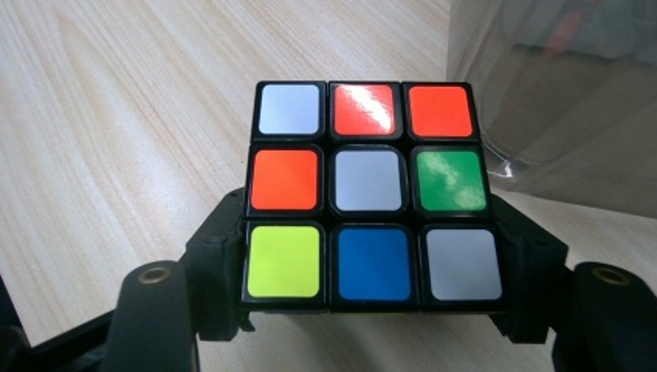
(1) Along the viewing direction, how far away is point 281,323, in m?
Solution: 0.117
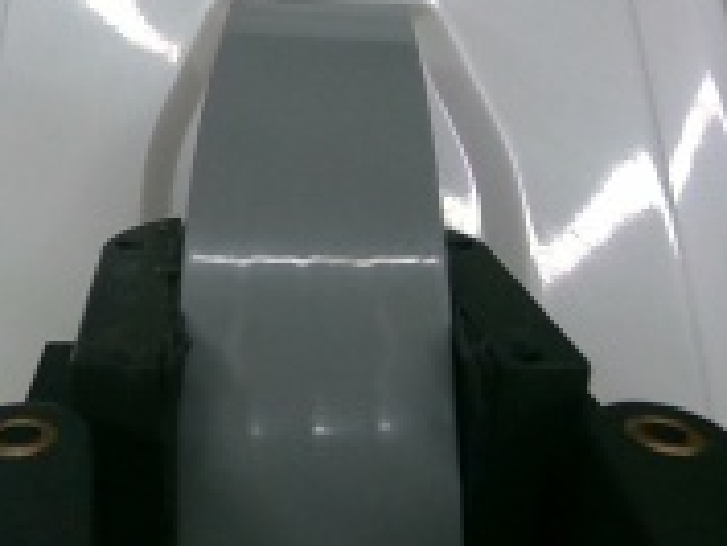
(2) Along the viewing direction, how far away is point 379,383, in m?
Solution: 0.080
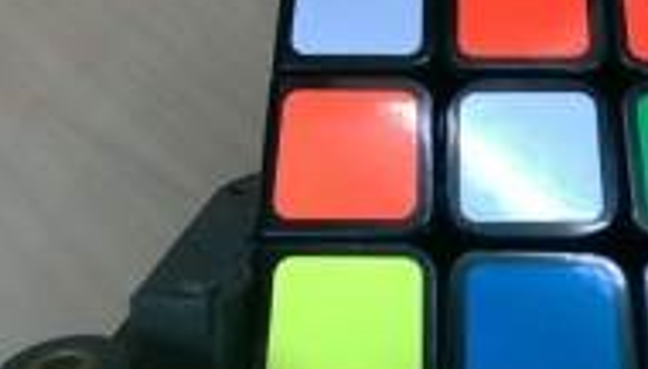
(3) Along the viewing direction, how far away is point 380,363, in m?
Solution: 0.074
